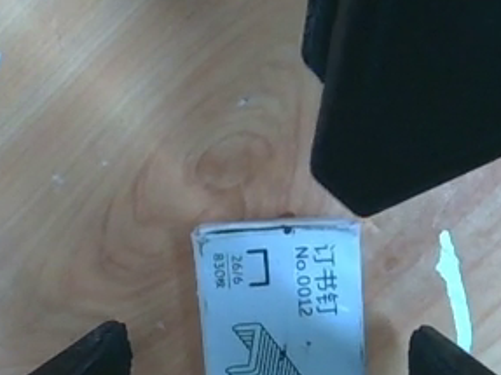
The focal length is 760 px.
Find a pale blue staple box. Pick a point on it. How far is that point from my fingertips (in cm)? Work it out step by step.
Where the fingertips would meet: at (266, 340), depth ≈ 14.9 cm
Pale blue staple box: at (285, 365), depth ≈ 14.1 cm
Forward = object depth - fingertip depth = 14.1 - 14.9 = -0.8 cm
Right of the fingertips ≈ 0.4 cm
Down from the fingertips ≈ 0.4 cm
Distance = sqrt(forward^2 + right^2 + down^2) = sqrt((-0.8)^2 + 0.4^2 + 0.4^2) = 1.0 cm
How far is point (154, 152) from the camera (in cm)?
15.0
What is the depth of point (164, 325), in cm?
15.4
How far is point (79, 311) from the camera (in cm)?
15.1
